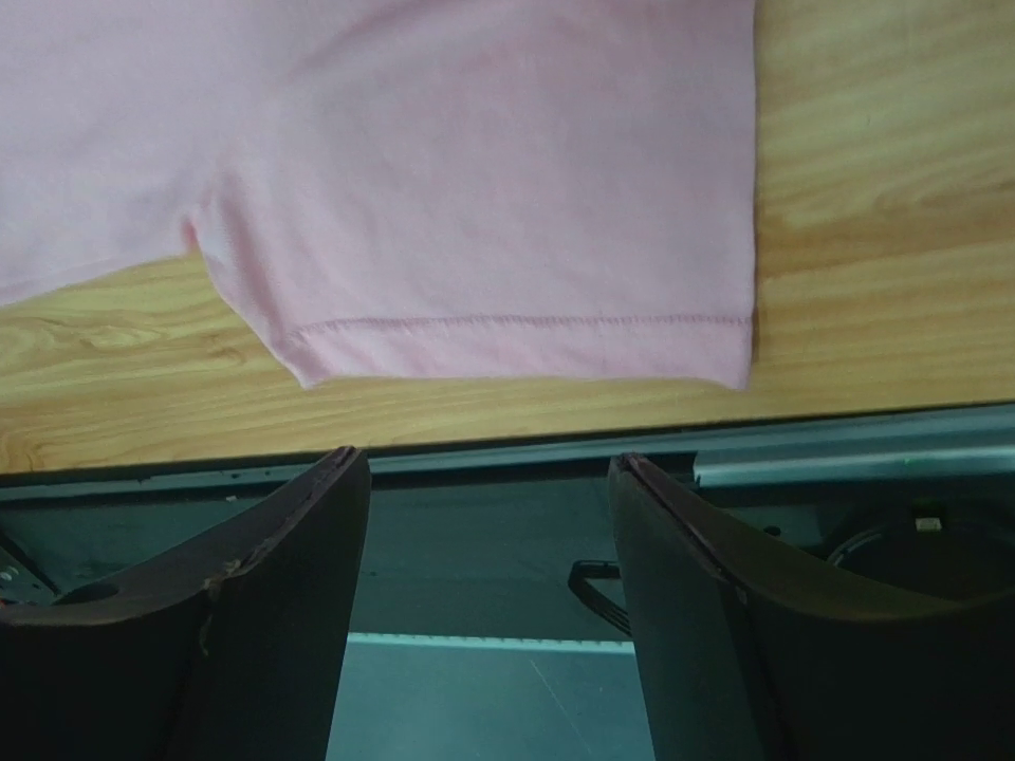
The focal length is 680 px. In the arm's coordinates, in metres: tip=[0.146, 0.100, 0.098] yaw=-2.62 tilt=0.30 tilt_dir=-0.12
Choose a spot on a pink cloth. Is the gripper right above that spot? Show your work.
Pink cloth: at (451, 170)
Spot straight below the gripper: (555, 258)
Gap right in the picture ≈ -0.033 m
Gap up in the picture ≈ 0.026 m
Picture right, in the arm's axes = (cos(yaw), sin(yaw)) = (cos(-2.62), sin(-2.62)) = (-0.867, -0.498)
Picture up, in the arm's axes = (-sin(yaw), cos(yaw)) = (0.498, -0.867)
Move = gap right × picture right + gap up × picture up = -0.033 × (-0.867, -0.498) + 0.026 × (0.498, -0.867) = (0.042, -0.006) m
Goal = tip + move = (0.146, 0.100) + (0.042, -0.006) = (0.188, 0.094) m
Distance to move = √(0.042² + (-0.006)²) = 0.042 m
Lined up (within 0.02 m)? 0.042 ≥ 0.02, so no
